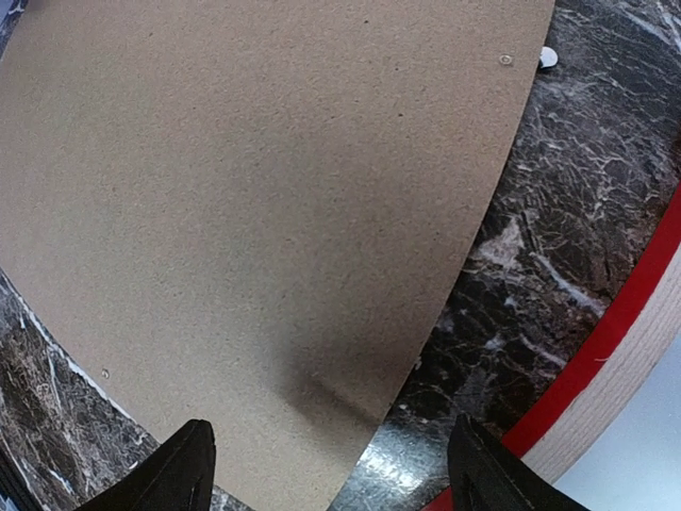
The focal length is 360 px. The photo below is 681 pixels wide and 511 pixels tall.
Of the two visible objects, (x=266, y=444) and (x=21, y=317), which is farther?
(x=21, y=317)

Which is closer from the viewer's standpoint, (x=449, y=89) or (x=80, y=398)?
(x=449, y=89)

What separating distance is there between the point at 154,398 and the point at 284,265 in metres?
0.087

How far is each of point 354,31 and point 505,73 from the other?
5.4 centimetres

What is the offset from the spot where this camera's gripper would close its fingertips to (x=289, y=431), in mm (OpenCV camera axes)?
(-15, 11, 26)

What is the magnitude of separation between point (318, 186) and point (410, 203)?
1.17 inches

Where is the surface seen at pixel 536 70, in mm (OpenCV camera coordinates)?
(68, -61, 96)

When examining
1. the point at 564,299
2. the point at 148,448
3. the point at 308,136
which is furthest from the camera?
the point at 148,448

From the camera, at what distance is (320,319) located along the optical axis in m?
0.116

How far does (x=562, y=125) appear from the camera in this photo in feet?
0.312

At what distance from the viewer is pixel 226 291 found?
0.413 feet

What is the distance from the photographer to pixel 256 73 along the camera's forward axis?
0.123 meters

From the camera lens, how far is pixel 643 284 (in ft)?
0.279

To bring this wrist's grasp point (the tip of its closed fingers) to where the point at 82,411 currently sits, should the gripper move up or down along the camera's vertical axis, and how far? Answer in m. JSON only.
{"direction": "down", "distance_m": 0.036}

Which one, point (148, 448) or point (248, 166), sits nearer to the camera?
point (248, 166)

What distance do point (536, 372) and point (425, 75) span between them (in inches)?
3.97

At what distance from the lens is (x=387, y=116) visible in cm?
10.9

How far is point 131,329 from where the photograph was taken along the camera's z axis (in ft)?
0.460

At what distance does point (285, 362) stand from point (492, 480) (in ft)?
0.248

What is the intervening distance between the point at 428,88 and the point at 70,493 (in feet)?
1.034

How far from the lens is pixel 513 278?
0.101 metres

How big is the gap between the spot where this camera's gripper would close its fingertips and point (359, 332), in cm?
3.5

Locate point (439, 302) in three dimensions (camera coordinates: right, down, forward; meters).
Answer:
(0.032, 0.014, 0.104)

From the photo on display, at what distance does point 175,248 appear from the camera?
5.22 inches

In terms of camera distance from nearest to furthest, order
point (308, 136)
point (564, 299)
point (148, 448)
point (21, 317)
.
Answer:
point (564, 299) < point (308, 136) < point (148, 448) < point (21, 317)

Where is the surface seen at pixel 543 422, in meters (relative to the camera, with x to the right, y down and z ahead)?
(0.067, 0.052, 0.093)

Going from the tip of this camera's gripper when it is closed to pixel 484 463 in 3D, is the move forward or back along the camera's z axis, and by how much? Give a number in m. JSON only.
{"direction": "back", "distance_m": 0.022}
